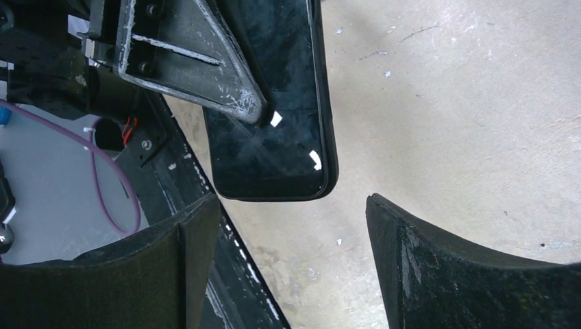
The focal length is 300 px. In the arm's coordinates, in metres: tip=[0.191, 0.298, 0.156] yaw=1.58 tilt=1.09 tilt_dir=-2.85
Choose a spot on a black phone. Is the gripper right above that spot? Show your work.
Black phone: at (275, 164)
Where the gripper would land: (298, 199)
Error right in the image ≈ -0.011 m
Error up in the image ≈ 0.018 m
Image right, in the arm's axes = (cos(yaw), sin(yaw)) = (cos(1.58), sin(1.58)) = (-0.009, 1.000)
Image up, in the arm's axes = (-sin(yaw), cos(yaw)) = (-1.000, -0.009)
Move = error right * image right + error up * image up = -0.011 * (-0.009, 1.000) + 0.018 * (-1.000, -0.009) = (-0.018, -0.011) m
New position = tip + move = (0.191, 0.298) + (-0.018, -0.011) = (0.173, 0.287) m
Distance to move = sqrt((-0.018)^2 + (-0.011)^2) = 0.021 m
Lined up (within 0.02 m)? 0.021 >= 0.02, so no
